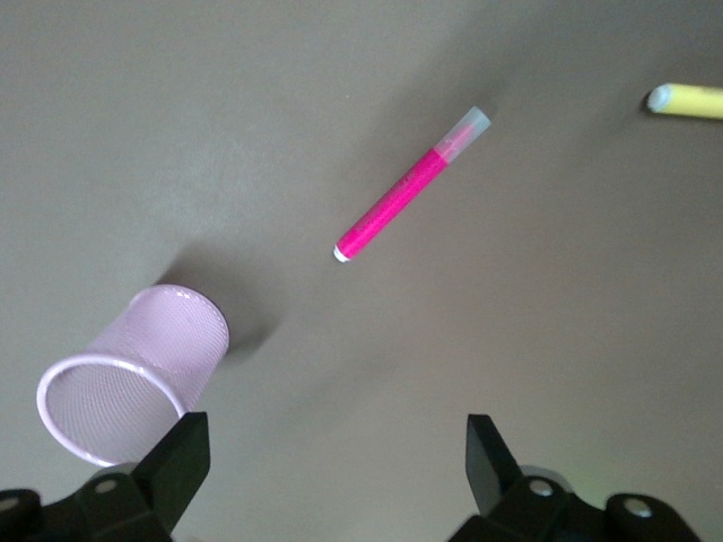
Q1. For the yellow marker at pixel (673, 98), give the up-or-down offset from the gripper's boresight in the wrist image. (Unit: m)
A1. 0.159 up

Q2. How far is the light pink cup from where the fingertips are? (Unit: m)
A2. 0.228

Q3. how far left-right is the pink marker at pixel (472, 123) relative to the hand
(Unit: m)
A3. 0.077 right

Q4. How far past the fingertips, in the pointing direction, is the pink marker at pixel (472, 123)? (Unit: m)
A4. 0.121

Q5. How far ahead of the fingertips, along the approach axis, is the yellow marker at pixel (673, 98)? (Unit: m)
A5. 0.110

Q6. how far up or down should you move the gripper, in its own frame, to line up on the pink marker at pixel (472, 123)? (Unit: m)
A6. 0.147 up

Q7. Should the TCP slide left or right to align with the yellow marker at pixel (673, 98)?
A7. right

